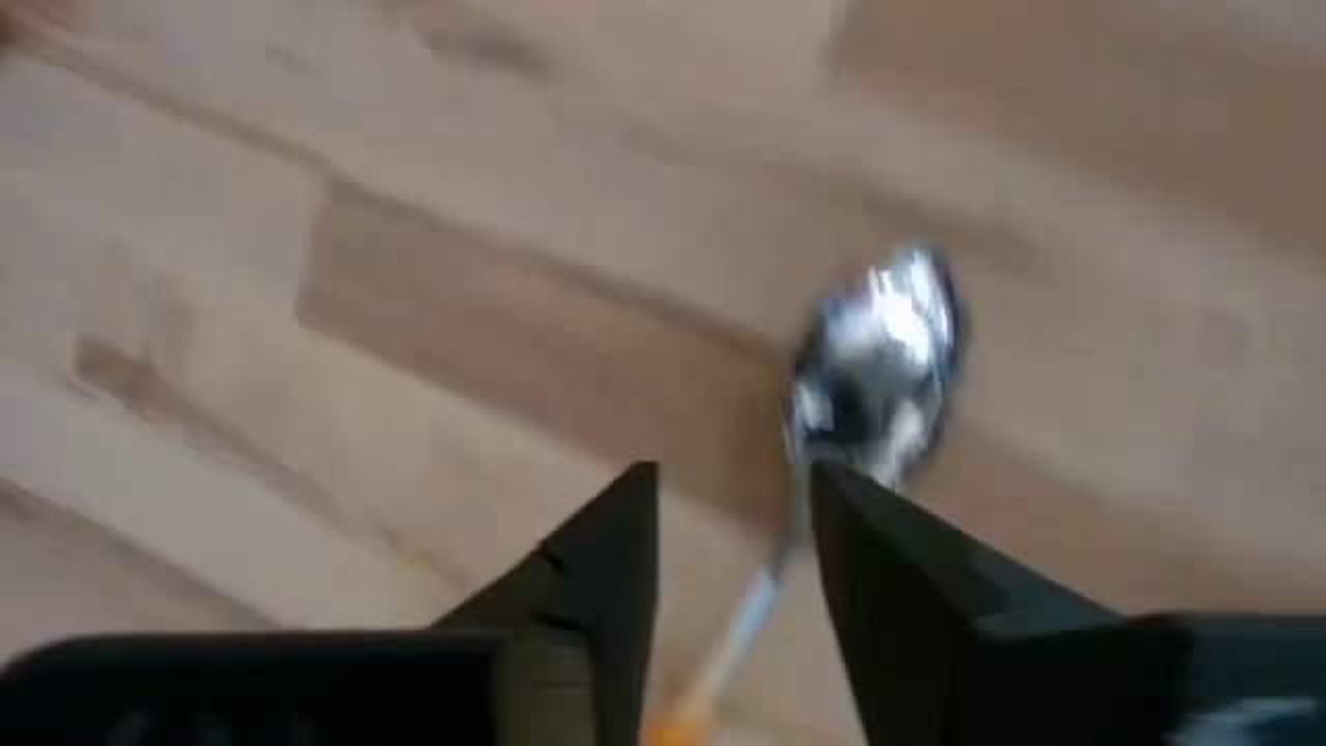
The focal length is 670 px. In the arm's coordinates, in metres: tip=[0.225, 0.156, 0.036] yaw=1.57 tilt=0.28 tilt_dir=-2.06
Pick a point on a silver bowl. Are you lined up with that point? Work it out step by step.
Silver bowl: at (881, 369)
Spot straight below the gripper: (774, 405)
Gap right in the image ≈ 0.023 m
Gap up in the image ≈ 0.010 m
Image right, in the arm's axes = (cos(yaw), sin(yaw)) = (cos(1.57), sin(1.57)) = (0.001, 1.000)
Image up, in the arm's axes = (-sin(yaw), cos(yaw)) = (-1.000, 0.001)
Move = gap right * image right + gap up * image up = 0.023 * (0.001, 1.000) + 0.010 * (-1.000, 0.001) = (-0.010, 0.023) m
Target = tip + move = (0.225, 0.156) + (-0.010, 0.023) = (0.215, 0.179) m
Length of the move = sqrt((-0.010)^2 + 0.023^2) = 0.025 m
Lined up (within 0.02 m)? 0.025 >= 0.02, so no
